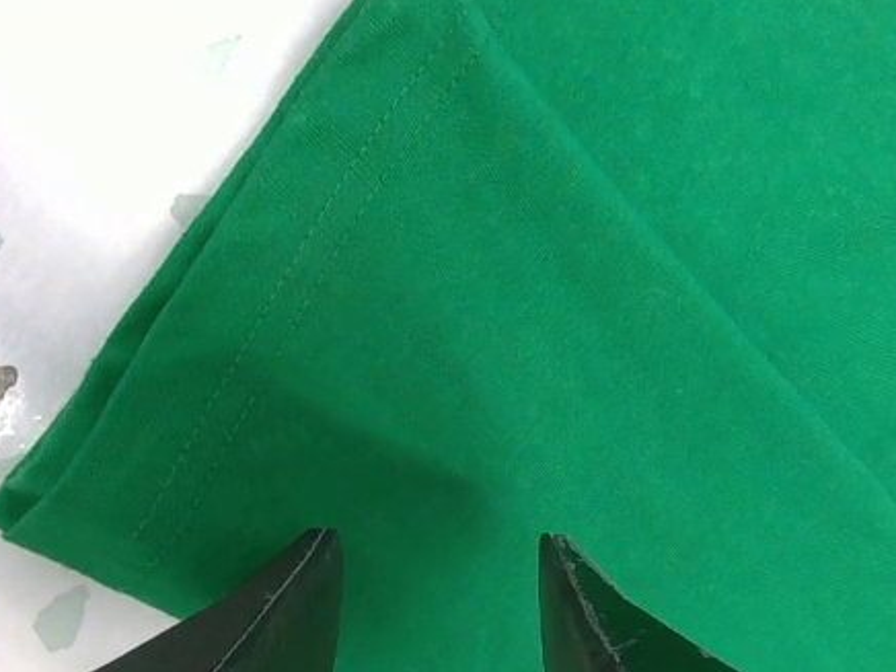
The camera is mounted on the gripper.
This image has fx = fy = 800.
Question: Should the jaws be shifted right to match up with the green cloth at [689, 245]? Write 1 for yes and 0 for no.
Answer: 1

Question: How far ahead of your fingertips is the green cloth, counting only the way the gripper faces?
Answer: Approximately 63 mm.

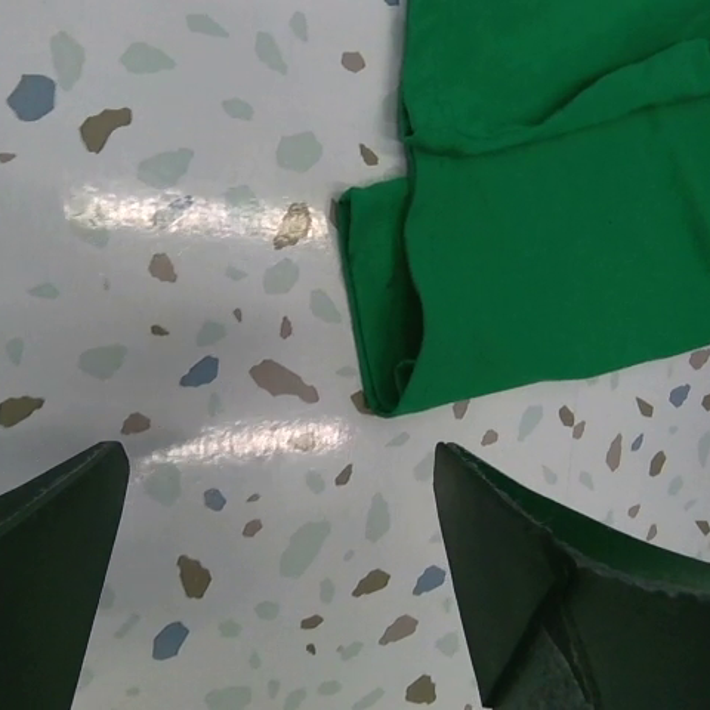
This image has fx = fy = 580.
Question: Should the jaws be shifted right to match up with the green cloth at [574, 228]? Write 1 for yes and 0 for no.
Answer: 1

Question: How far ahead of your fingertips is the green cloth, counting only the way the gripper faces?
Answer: Approximately 151 mm.

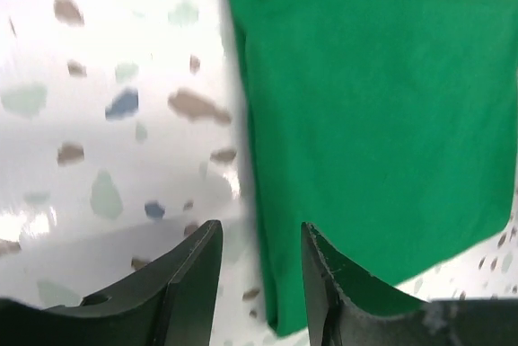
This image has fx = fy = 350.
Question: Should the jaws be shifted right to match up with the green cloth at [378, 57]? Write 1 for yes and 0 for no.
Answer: 1

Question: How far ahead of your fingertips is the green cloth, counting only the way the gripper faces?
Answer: Approximately 100 mm.

